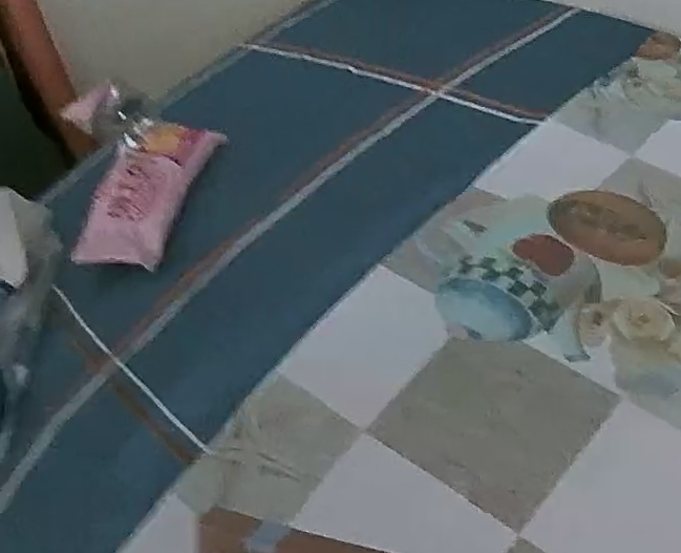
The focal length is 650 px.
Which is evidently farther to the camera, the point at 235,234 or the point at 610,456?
the point at 235,234

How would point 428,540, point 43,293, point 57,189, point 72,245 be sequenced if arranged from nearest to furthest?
point 428,540 < point 43,293 < point 72,245 < point 57,189

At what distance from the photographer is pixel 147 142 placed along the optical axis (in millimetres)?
343

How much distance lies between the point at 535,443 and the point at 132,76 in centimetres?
102.1

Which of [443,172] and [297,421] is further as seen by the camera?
[443,172]

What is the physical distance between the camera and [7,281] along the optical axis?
0.302 m

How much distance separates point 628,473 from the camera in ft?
0.586

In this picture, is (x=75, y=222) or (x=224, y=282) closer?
(x=224, y=282)

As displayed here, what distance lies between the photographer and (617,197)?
264mm

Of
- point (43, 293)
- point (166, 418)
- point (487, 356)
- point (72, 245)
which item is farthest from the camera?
point (72, 245)

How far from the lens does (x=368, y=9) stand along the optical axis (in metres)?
0.477

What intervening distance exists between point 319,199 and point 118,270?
110 millimetres

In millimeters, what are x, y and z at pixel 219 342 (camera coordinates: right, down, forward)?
(-51, 25, 268)

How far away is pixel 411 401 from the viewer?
22.0 cm

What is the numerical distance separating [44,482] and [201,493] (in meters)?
0.084

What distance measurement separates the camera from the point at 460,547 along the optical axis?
17.9 centimetres

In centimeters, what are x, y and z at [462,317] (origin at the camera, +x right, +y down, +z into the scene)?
(4.6, 1.5, 24.0)

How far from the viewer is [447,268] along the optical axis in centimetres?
25.9

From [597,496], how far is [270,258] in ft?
0.583

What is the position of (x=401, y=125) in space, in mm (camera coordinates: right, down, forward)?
(28, -82, 343)

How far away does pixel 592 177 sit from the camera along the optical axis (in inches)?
10.91

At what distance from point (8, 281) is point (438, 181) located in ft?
0.714

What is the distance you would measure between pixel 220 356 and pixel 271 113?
0.606ft
